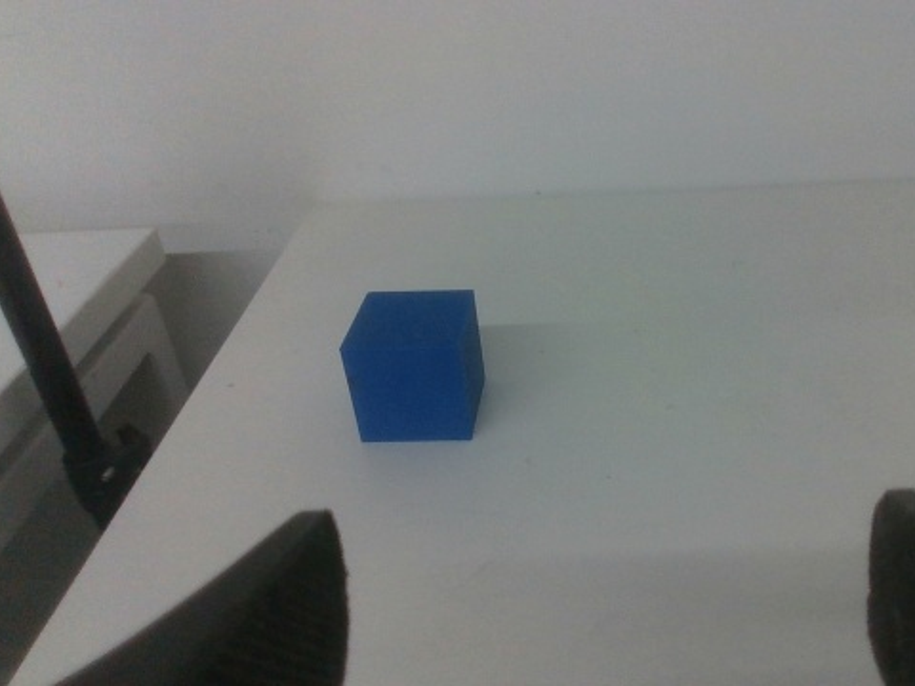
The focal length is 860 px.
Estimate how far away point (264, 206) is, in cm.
63.6
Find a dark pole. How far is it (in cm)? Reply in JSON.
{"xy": [44, 363], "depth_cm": 40.6}
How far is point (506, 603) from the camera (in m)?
0.31
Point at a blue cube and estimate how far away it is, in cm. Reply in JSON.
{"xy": [414, 366], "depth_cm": 36.8}
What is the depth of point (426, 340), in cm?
36.6
